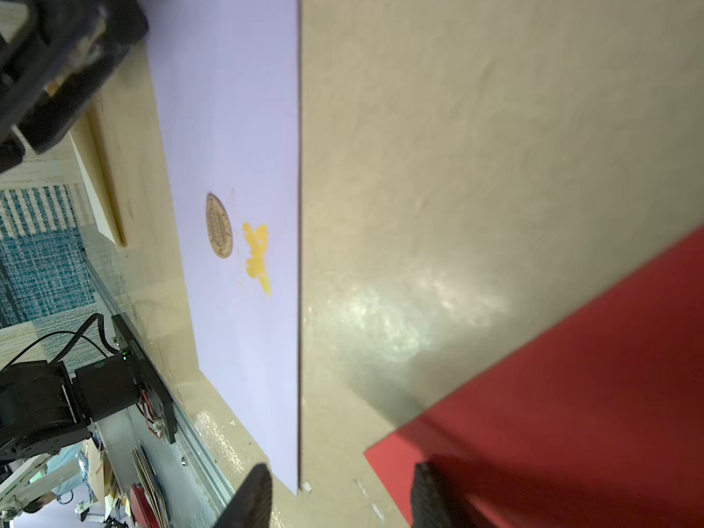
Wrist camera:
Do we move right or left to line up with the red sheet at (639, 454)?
Right.
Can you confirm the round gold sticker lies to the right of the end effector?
No.
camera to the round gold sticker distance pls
14.9 cm.
